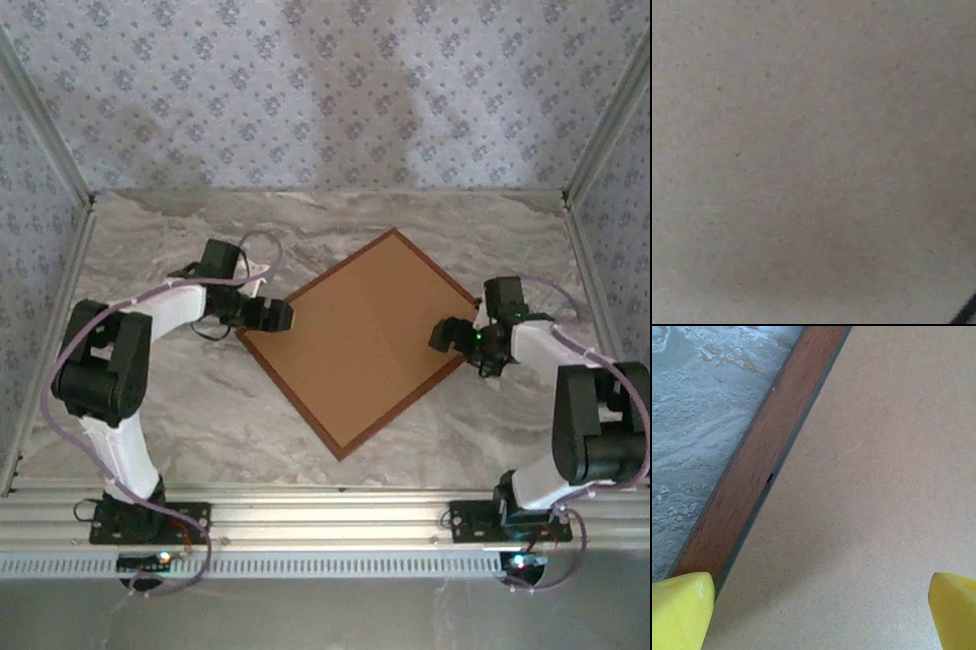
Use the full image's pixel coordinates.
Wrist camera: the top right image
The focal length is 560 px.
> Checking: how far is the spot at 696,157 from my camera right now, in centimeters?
11.9 cm.
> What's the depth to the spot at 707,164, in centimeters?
11.8 cm.
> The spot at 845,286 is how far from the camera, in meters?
0.111 m.
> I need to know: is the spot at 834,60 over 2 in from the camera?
Yes.
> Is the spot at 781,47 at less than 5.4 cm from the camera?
No.
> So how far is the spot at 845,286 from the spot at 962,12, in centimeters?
5.6 cm.
